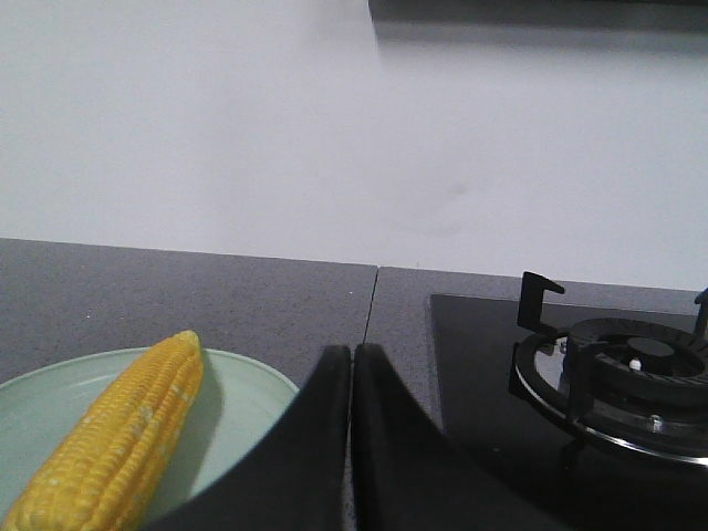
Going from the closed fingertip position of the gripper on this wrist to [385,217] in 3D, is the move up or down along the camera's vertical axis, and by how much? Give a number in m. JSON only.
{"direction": "up", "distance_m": 0.066}

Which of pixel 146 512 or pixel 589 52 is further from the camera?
pixel 589 52

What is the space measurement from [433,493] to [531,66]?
1.959 feet

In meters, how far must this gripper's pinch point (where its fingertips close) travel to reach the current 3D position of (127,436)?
0.166

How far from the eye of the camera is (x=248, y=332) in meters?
0.463

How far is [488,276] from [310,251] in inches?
8.42

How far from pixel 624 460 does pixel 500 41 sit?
1.433 ft

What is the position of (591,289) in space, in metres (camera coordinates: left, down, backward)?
(-0.266, 0.047, -0.619)

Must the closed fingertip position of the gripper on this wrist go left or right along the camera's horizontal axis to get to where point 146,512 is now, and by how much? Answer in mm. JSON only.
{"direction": "left", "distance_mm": 95}

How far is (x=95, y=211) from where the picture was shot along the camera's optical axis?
684 millimetres

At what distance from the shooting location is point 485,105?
0.606m

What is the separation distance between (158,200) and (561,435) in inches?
20.74

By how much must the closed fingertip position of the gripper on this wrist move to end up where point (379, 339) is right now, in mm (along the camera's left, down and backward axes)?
(-22, 47, -339)

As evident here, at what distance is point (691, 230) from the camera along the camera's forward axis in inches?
24.63

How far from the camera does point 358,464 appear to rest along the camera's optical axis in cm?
10.0

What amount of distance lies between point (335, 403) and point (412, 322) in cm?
41.4

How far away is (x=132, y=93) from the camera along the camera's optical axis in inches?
25.26

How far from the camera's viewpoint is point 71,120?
656 mm

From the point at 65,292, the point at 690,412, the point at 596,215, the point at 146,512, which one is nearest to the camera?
the point at 146,512

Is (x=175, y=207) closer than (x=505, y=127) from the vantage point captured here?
No

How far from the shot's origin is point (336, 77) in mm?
616

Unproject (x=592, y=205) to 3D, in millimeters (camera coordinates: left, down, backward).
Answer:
(-270, -48, -626)

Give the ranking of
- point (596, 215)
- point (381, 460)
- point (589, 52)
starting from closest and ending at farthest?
point (381, 460) < point (589, 52) < point (596, 215)

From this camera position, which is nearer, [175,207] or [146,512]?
[146,512]

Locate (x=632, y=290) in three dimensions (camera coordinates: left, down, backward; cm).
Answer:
(-31.4, 4.9, -62.6)

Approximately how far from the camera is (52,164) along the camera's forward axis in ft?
2.207

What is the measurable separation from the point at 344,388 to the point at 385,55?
561 mm
